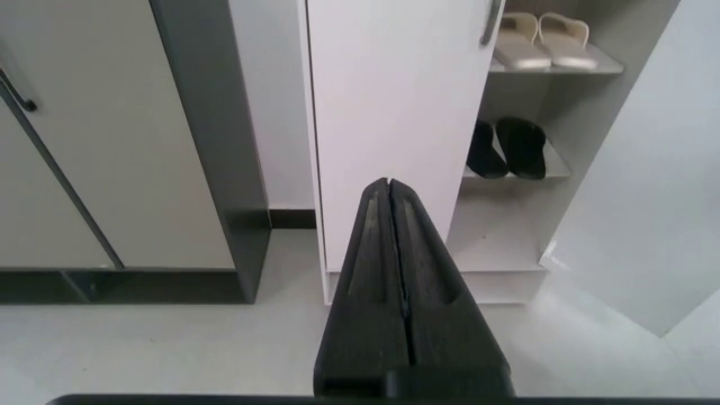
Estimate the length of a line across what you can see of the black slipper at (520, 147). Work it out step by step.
Actual size ≈ 8.0 cm
Opposite edges: (502, 147), (543, 149)
Size in the image = √((543 - 502)² + (149 - 147)²) = 41 px
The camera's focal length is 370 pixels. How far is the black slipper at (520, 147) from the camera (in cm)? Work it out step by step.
Depth = focal length · actual size / size in the image = 370 · 8.0 / 41 = 72.2 cm
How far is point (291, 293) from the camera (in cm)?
92.8
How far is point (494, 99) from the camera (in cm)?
83.5
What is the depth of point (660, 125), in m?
0.55
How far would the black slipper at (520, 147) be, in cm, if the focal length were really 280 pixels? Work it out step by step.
Depth = focal length · actual size / size in the image = 280 · 8.0 / 41 = 54.6 cm
